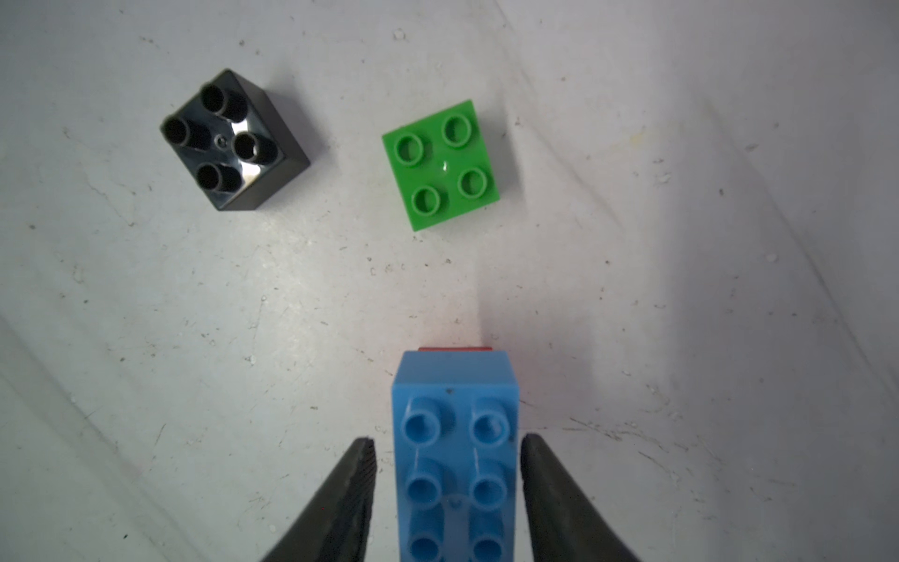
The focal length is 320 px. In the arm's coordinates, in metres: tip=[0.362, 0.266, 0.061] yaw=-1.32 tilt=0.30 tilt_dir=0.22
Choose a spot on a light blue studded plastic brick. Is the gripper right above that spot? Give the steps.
Light blue studded plastic brick: pixel (454, 384)
Going straight down, the gripper lands at: (445, 455)
Offset right in the image ≈ 0.002 m
Offset up in the image ≈ 0.025 m
Image right, in the arm's axes = (cos(yaw), sin(yaw)) = (cos(-1.32), sin(-1.32)) = (0.248, -0.969)
Image up, in the arm's axes = (-sin(yaw), cos(yaw)) = (0.969, 0.248)
Move = offset right * image right + offset up * image up = 0.002 * (0.248, -0.969) + 0.025 * (0.969, 0.248) = (0.025, 0.004) m
Target = tip + move = (0.362, 0.266) + (0.025, 0.004) = (0.387, 0.270) m
Length of the move = sqrt(0.025^2 + 0.004^2) = 0.025 m
Lined up (within 0.02 m)? 0.025 >= 0.02, so no
